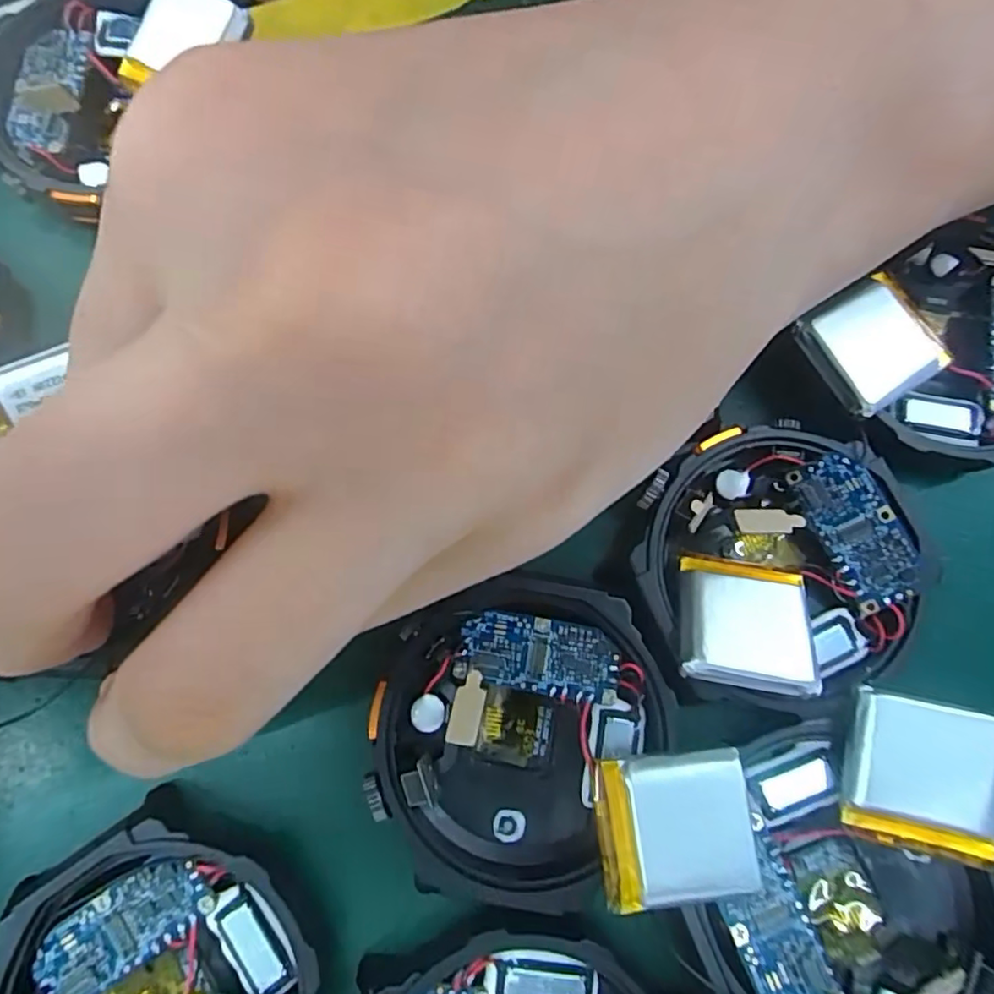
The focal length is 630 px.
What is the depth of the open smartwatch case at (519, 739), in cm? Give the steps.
Endpoints: (517, 574), (519, 910)
Physical span ≈ 5.3 cm
Apparent span = √((519 − 517)² + (910 − 574)²) = 336 px
Distance = focal length × physical span / apparent span = 630 × 5.3 / 336 = 9.9 cm
